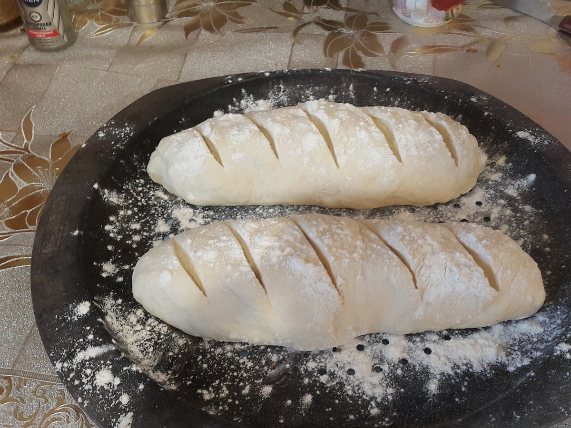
Say the depth of the raw bread dough loaf located at (333,278). Measure in cm. Answer in a sentence.
The depth of the raw bread dough loaf located at (333,278) is 35.5 cm.
Could you check if the spot at pixel (419,320) is closer to the camera than 50 cm?
Yep
What is the depth value of the spot at pixel (197,252), in cm? Answer in a sentence.
The distance from the camera to the spot at pixel (197,252) is 36.1 cm.
What distance separates the spot at pixel (172,277) from the camera, in cm? Answer in a sentence.
The spot at pixel (172,277) is at a depth of 35.2 cm.
Find the distance between the raw bread dough loaf located at (333,278) and the spot at pixel (419,320). Measure in cm. Answer in a sentence.
The vector from the raw bread dough loaf located at (333,278) to the spot at pixel (419,320) has a length of 6.3 cm.
